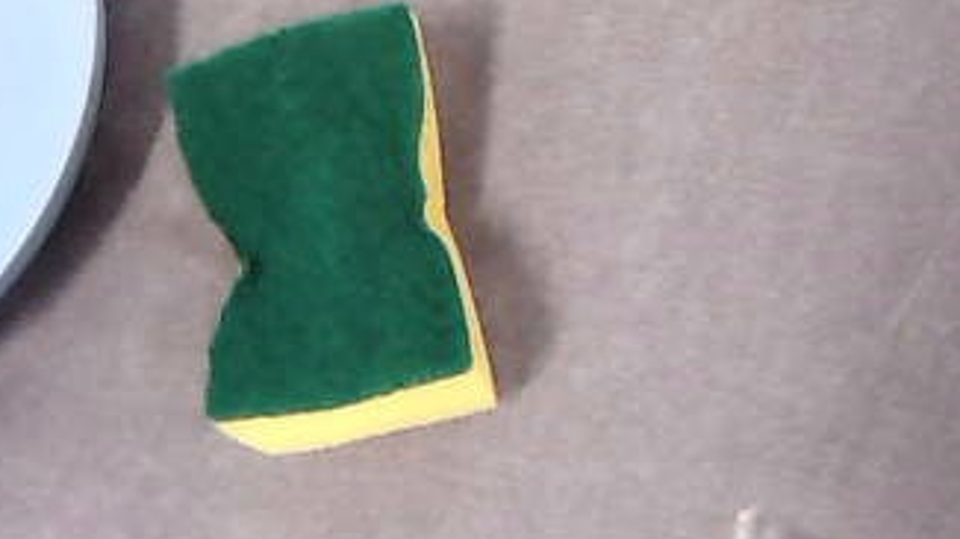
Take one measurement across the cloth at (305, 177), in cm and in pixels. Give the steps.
Real size: about 10.6 cm
Edge pixels: (275, 30), (360, 439)
Apparent size = sqrt((360 - 275)^2 + (439 - 30)^2) = 418 px
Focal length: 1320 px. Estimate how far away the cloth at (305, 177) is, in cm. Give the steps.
Distance = focal length * real size / apparent size = 1320 * 10.6 / 418 = 33.5 cm
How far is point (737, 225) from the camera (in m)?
0.319
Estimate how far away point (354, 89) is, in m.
0.325
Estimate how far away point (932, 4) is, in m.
0.317
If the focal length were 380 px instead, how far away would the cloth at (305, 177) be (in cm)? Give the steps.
Distance = focal length * real size / apparent size = 380 * 10.6 / 418 = 9.6 cm
